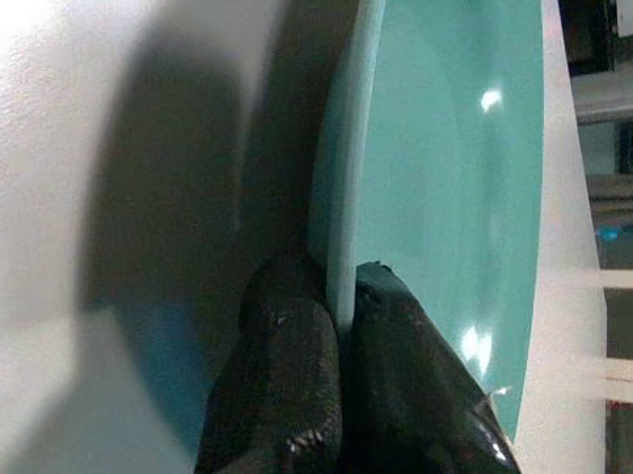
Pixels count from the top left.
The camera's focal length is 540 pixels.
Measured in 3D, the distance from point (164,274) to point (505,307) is 17.3cm.
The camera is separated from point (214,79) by 10.9cm.
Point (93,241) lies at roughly 8.7cm from the camera.
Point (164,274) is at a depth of 9.9cm.
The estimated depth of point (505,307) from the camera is 23.2cm.
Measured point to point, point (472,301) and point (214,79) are 15.3cm apart.
